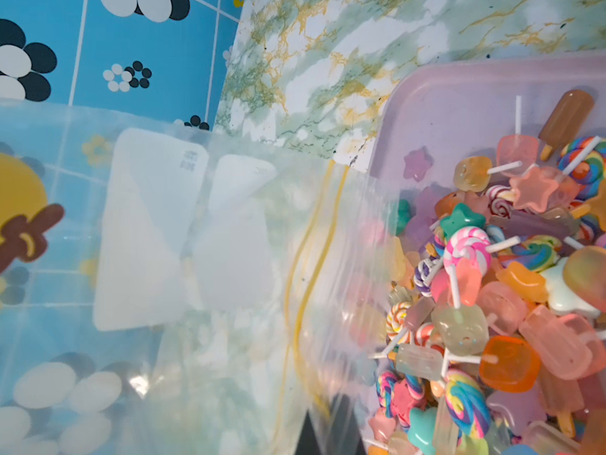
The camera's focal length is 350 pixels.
(1) Am I right that the spot at pixel (492, 300) is closer to the camera than the spot at pixel (110, 46), or not? (yes/no)
Solution: yes
(2) Can you tell how far the spot at pixel (488, 64) is from the camera? Measure in cm.
Solution: ~21 centimeters
(3) In this picture, how far from the camera is the spot at pixel (568, 94)? Measure in cm.
Solution: ~18 centimeters
(4) Less than 30 centimeters from the camera: is that where the spot at pixel (507, 341) is? (yes/no)
Solution: yes
